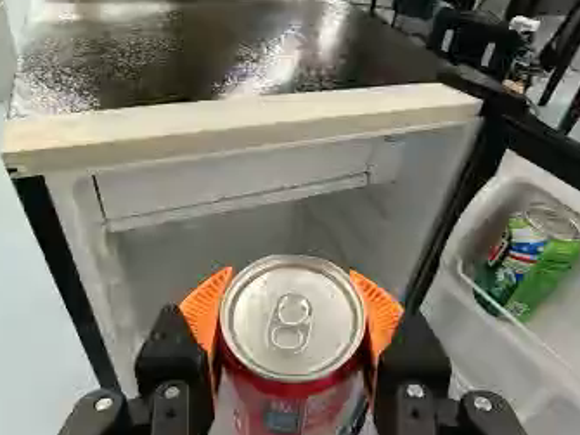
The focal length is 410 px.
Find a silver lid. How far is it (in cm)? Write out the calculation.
Pixel: (293, 309)
Edges: (220, 318), (364, 318)
Span in the image = 364 - 220 = 144 px
True span ~ 5.7 cm
Distance = focal length * true span / span in the image = 410 * 5.7 / 144 = 16.2 cm
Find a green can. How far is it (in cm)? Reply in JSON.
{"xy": [541, 246], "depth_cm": 36.5}
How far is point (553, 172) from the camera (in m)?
0.392
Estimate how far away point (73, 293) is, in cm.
40.6
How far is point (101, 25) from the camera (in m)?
0.498
